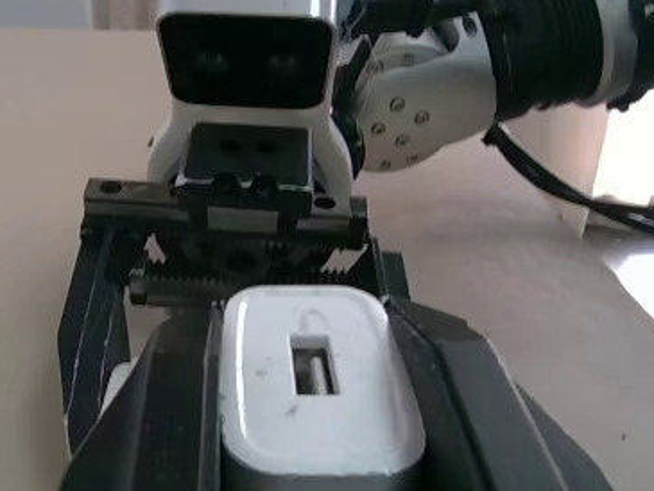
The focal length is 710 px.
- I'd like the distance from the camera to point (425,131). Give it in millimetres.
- I'd estimate 281 millimetres.
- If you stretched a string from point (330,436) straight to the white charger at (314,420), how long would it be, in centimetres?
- Straight line: 0.3 centimetres.
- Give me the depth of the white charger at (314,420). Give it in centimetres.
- Depth: 7.6 centimetres.
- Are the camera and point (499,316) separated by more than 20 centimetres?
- Yep
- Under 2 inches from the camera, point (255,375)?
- Nope
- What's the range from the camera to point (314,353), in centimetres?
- Looks like 8.8 centimetres.
